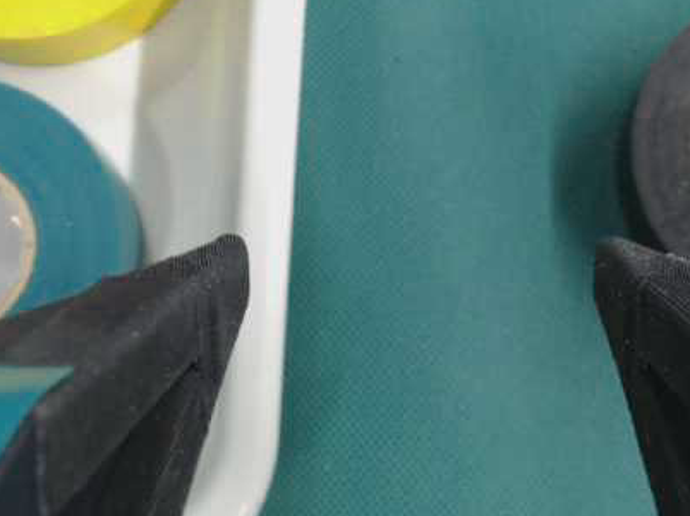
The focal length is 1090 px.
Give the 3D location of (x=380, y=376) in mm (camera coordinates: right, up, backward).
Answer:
(7, -25, -231)

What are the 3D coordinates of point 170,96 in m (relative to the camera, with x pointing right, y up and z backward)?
(-0.039, 0.036, -0.243)

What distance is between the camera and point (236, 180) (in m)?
0.201

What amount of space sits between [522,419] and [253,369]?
0.217 ft

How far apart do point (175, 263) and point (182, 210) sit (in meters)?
0.091

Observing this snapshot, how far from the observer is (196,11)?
24.5cm

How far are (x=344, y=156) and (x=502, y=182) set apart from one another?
0.115 feet

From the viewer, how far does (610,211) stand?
23.6 centimetres

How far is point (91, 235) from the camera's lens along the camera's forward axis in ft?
0.714

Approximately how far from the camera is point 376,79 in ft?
0.792

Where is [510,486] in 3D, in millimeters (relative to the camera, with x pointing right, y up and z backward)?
(34, -47, -227)

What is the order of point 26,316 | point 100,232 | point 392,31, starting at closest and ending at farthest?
point 26,316 < point 100,232 < point 392,31

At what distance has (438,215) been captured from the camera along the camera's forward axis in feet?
0.775

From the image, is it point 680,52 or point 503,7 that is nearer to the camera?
point 680,52

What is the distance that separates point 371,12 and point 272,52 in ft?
0.163

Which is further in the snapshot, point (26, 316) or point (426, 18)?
point (426, 18)

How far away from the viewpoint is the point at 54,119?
0.727ft

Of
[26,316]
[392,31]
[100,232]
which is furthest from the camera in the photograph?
[392,31]

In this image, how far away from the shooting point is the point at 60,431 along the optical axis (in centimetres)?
10.3

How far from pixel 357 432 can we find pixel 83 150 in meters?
0.081

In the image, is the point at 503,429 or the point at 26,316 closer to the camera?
the point at 26,316

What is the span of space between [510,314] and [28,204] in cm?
10.2

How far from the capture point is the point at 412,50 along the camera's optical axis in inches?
9.54
